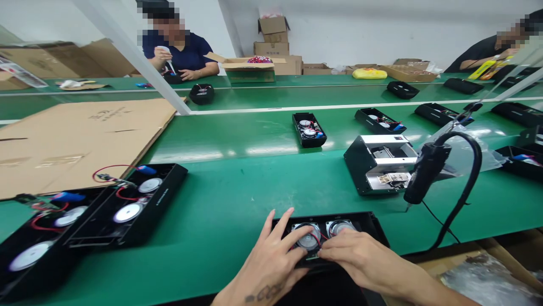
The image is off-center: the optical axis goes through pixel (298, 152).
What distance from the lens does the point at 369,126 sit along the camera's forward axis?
612 mm

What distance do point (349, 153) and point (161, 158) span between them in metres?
0.667

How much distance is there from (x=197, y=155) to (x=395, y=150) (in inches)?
25.59

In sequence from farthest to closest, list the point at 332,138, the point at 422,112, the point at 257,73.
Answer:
1. the point at 257,73
2. the point at 422,112
3. the point at 332,138

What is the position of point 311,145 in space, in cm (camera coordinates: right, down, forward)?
(5.2, -3.5, 51.8)

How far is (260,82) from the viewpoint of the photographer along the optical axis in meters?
1.016

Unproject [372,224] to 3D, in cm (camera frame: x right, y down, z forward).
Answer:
(15.8, 20.0, 28.1)

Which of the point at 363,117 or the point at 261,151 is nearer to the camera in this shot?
the point at 261,151

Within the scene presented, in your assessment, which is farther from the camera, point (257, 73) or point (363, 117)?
point (257, 73)

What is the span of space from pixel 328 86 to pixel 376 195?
1095 millimetres

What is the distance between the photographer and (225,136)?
0.567m

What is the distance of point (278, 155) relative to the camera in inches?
19.15

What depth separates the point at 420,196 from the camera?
1.002ft

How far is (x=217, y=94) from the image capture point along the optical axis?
103.3cm

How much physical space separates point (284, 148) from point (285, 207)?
10.79 inches

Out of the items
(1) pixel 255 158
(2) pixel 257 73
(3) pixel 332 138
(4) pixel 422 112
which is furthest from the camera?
(2) pixel 257 73

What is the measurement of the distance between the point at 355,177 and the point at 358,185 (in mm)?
31

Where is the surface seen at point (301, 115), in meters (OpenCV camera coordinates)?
(0.014, -0.221, 0.593)

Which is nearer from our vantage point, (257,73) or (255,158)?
(255,158)

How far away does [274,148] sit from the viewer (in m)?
0.522

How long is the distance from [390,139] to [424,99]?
1458mm

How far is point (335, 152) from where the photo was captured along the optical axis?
51.5 cm

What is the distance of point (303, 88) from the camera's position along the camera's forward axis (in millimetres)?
1053
